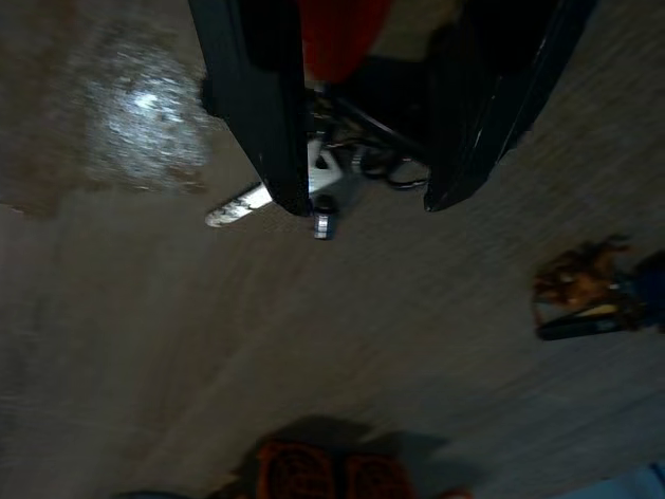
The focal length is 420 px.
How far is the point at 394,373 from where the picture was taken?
245mm

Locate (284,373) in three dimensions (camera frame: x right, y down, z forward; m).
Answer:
(-0.027, 0.071, 0.238)

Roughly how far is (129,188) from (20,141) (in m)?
0.035

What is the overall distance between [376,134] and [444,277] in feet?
0.293

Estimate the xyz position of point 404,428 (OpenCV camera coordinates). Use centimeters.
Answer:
(5.2, 12.9, 29.8)

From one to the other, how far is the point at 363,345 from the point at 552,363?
119 millimetres

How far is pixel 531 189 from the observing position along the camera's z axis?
0.527ft

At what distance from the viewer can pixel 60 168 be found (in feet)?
0.472

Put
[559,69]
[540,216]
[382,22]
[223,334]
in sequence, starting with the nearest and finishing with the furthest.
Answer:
[559,69], [382,22], [540,216], [223,334]

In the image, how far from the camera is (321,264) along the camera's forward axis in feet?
0.594

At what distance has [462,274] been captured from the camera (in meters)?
0.191

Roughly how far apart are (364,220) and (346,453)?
228 mm

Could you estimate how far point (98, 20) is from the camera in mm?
114

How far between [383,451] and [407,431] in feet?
0.116

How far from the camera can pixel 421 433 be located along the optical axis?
0.306 m

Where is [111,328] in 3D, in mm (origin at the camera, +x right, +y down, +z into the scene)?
(-108, 39, 203)

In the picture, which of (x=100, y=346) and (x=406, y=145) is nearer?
(x=406, y=145)

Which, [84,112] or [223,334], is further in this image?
[223,334]

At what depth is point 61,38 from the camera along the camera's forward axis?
4.59 inches

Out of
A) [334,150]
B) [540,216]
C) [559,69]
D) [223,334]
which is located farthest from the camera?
[223,334]

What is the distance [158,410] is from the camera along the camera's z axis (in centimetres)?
26.1

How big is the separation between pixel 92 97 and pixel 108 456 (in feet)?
0.928

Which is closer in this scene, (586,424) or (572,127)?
(572,127)
